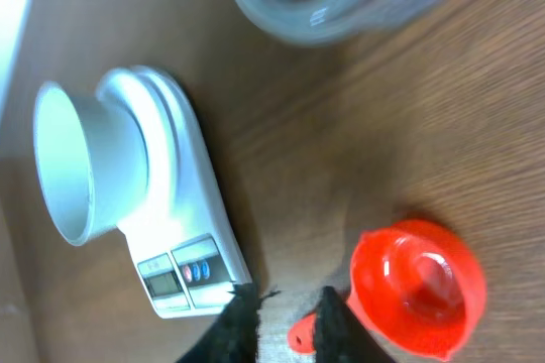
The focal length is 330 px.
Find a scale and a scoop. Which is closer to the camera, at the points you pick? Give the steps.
Scale: at (174, 226), depth ≈ 27.2 cm
Scoop: at (418, 296), depth ≈ 16.6 cm
Compare the depths: 16.6 < 27.2
Closer: scoop
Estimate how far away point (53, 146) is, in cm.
28.4
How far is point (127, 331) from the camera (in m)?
0.426
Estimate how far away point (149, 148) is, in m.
0.248
